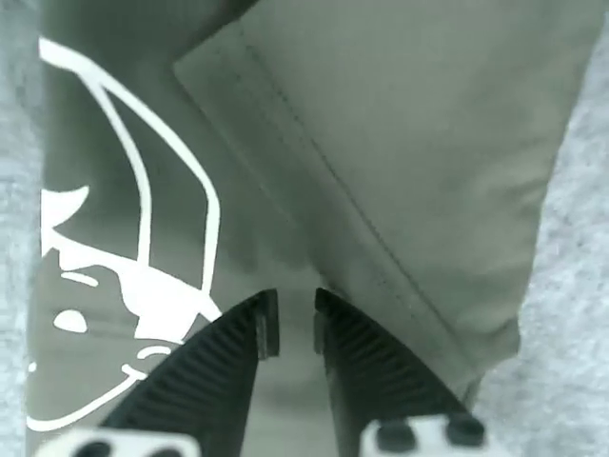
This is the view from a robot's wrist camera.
The camera's distance to the surface at 360,72 comes out to 0.11 meters.
The vector from the surface at 309,275 to the surface at 19,334 has a length of 0.11 meters.
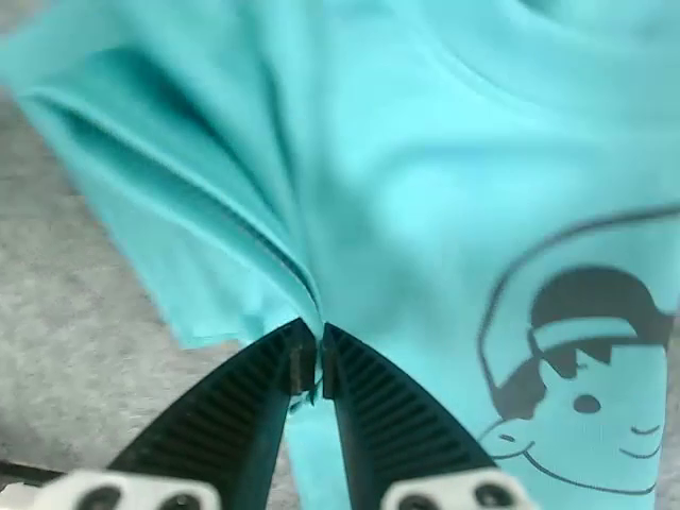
The camera's distance to the surface at 56,154 comes out to 0.16 meters.
The vector from the surface at 376,226 to the surface at 118,227 has a length of 0.09 meters.
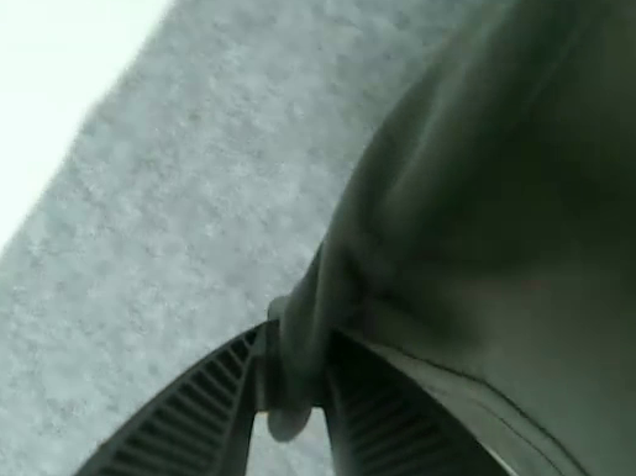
The camera's distance to the surface at 116,54 comes out to 0.29 meters.
The vector from the surface at 210,423 to the surface at 30,434 has a length of 0.29 meters.
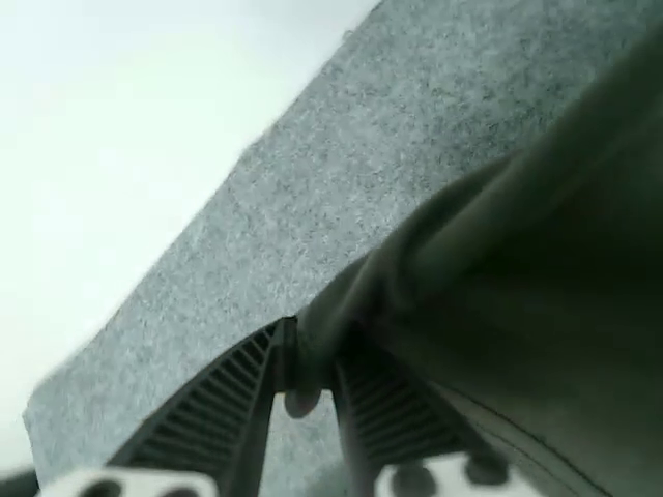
The camera's distance to the surface at 296,282 comes out to 0.31 meters.
The vector from the surface at 151,103 to the surface at 140,157 has a length of 0.04 meters.
